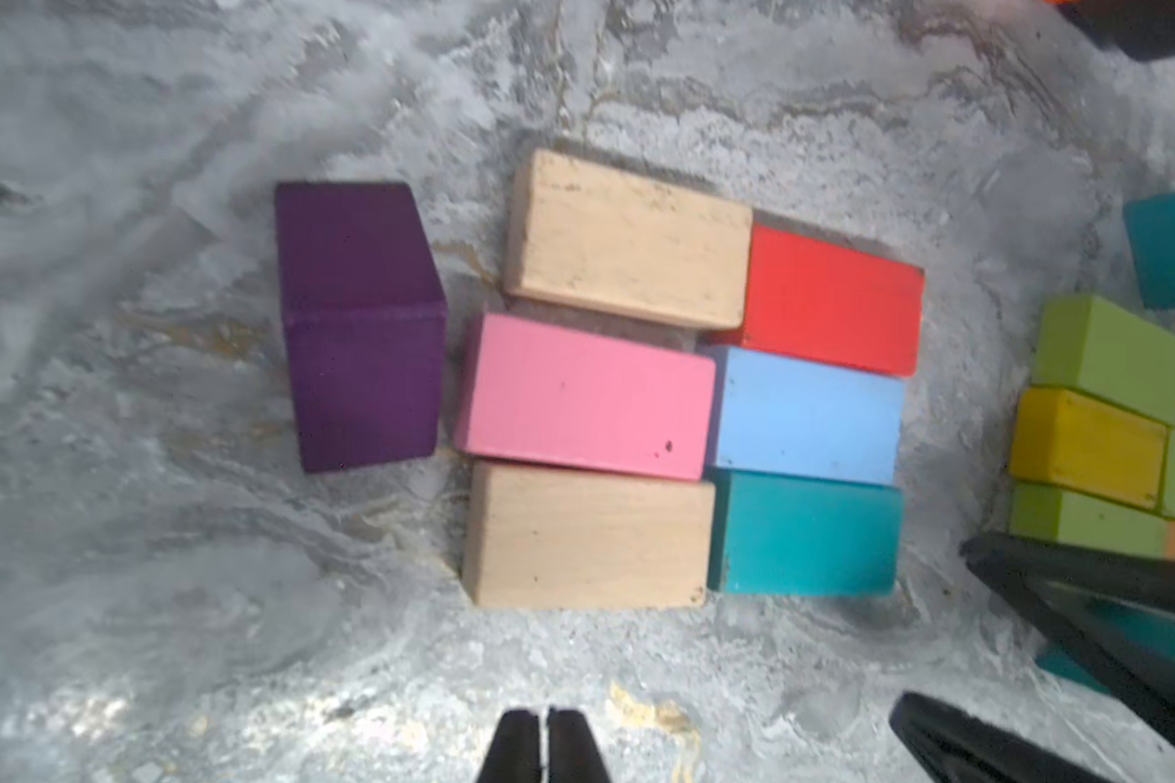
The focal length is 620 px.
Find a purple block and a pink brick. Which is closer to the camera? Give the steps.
Purple block: at (365, 306), depth: about 11.2 cm
Pink brick: at (575, 398), depth: about 14.2 cm
Compare the depths: 11.2 < 14.2
Answer: purple block
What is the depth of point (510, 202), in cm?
15.1
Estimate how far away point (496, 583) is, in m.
0.137
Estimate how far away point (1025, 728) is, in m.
0.220
